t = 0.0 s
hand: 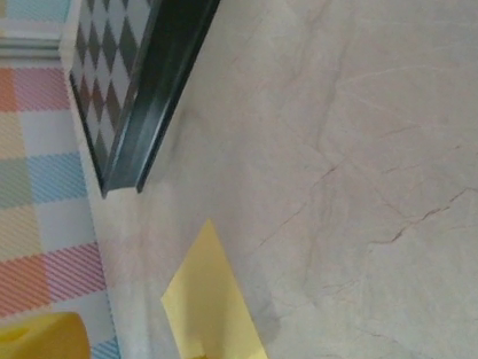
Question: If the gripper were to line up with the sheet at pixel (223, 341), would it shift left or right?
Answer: Left

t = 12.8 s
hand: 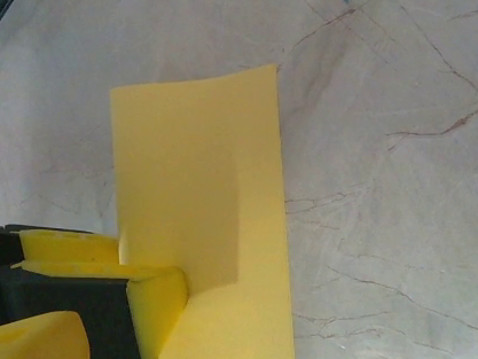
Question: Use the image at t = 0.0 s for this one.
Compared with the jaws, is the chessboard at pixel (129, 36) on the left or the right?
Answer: Left

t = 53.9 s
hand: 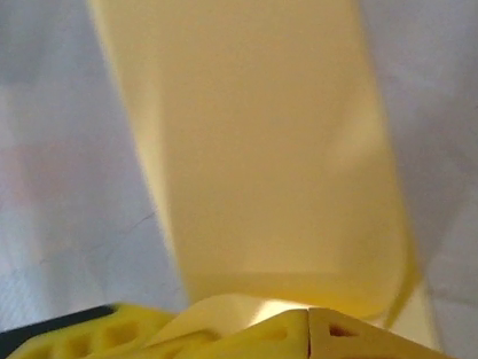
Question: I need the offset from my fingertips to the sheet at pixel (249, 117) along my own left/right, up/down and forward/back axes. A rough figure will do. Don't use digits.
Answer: Left one centimetre, then up three centimetres, then forward three centimetres

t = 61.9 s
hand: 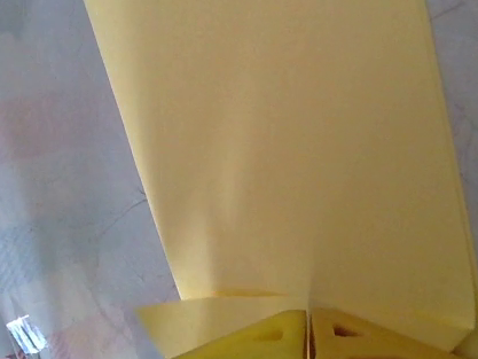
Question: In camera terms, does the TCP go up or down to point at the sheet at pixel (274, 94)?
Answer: Up

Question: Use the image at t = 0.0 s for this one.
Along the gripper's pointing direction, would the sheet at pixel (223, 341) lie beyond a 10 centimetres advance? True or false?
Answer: True

